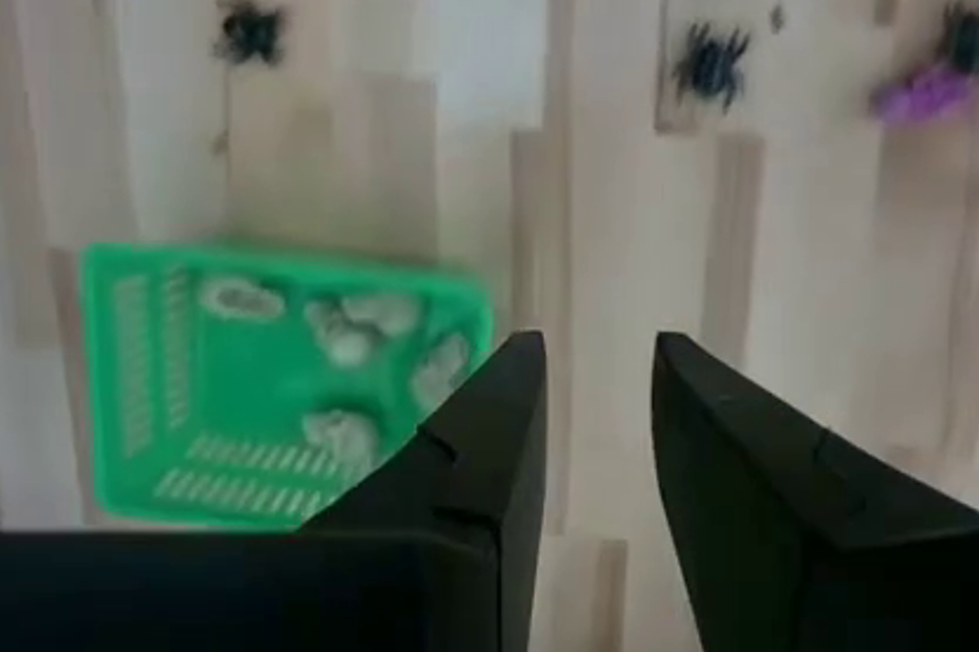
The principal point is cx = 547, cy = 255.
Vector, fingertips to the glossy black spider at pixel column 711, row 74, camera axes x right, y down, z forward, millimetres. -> (56, -84, 182)
